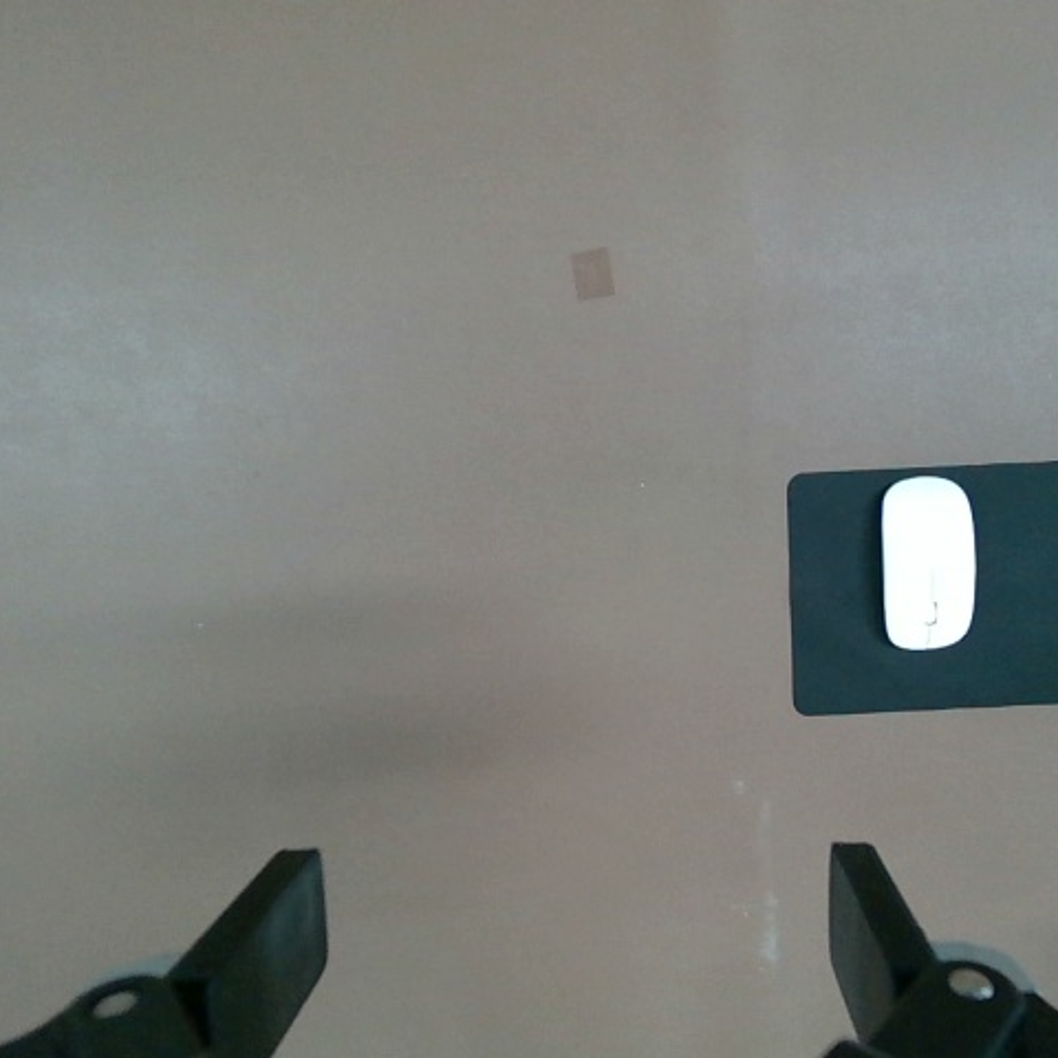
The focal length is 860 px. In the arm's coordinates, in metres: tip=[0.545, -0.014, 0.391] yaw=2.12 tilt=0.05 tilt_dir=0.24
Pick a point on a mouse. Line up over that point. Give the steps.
Mouse: pixel (929, 527)
Spot straight below the gripper: (628, 553)
Offset right in the picture ~ 0.193 m
Offset up in the picture ~ 0.016 m
Picture right, in the arm's axes = (cos(yaw), sin(yaw)) = (cos(2.12), sin(2.12)) = (-0.522, 0.853)
Picture up, in the arm's axes = (-sin(yaw), cos(yaw)) = (-0.853, -0.522)
Move = offset right * picture right + offset up * picture up = 0.193 * (-0.522, 0.853) + 0.016 * (-0.853, -0.522) = (-0.114, 0.156) m
Goal = tip + move = (0.545, -0.014) + (-0.114, 0.156) = (0.431, 0.142) m
Distance to move = sqrt((-0.114)**2 + 0.156**2) = 0.193 m
Already lined up (within 0.02 m)? 0.193 >= 0.02, so no
